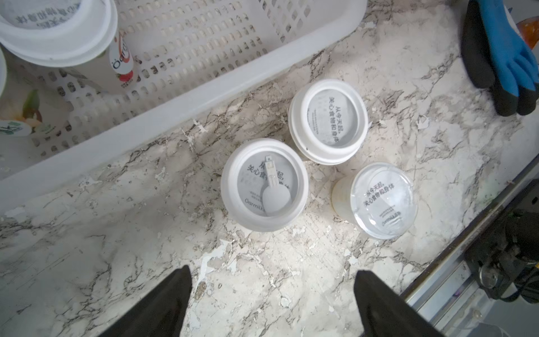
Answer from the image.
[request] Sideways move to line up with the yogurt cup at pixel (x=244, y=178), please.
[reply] For the yogurt cup at pixel (x=244, y=178): 2.1 cm left.
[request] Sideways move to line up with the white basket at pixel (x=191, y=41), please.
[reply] For the white basket at pixel (x=191, y=41): 9.2 cm left.
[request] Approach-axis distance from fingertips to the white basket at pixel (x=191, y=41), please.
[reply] 19.3 cm along the approach axis.
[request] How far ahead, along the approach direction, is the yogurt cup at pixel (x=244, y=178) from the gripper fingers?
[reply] Roughly 6.4 cm ahead of the tips.
